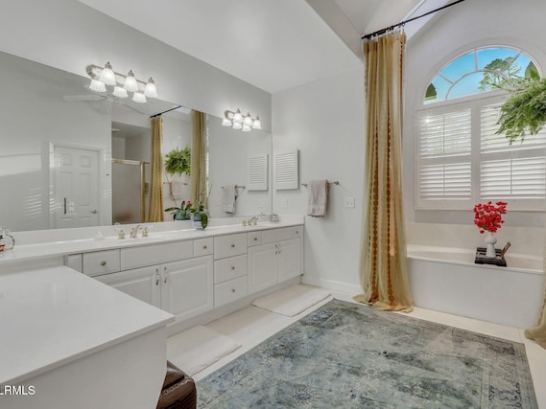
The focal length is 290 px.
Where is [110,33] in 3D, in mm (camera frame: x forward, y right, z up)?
(2284, -1321, 1396)

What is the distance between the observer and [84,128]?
2.13 m

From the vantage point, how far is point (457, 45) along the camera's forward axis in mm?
3469

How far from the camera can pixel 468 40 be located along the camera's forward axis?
11.2ft

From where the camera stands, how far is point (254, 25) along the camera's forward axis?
2462 mm

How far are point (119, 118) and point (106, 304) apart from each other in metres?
1.95

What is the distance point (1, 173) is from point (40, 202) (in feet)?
0.88

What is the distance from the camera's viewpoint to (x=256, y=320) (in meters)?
2.61

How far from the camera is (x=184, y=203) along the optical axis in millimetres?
2887

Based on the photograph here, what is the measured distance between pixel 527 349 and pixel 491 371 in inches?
21.1

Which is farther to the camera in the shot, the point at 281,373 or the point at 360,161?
the point at 360,161

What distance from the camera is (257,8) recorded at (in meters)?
2.24

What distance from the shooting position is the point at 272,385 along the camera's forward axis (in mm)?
1687

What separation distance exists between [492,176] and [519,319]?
5.11 ft

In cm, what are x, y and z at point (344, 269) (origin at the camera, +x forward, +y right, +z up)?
(338, 83, -77)

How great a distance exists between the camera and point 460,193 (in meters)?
3.44

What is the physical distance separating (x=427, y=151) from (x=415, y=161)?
0.58ft

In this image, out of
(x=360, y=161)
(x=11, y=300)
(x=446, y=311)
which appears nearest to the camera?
(x=11, y=300)

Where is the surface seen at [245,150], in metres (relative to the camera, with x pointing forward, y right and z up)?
(3.66, -0.36, 0.69)

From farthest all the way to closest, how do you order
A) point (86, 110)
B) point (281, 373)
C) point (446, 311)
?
point (446, 311), point (86, 110), point (281, 373)

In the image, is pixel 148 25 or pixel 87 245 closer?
pixel 87 245

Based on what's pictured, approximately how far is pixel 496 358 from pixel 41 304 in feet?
8.63

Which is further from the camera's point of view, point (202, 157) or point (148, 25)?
point (202, 157)
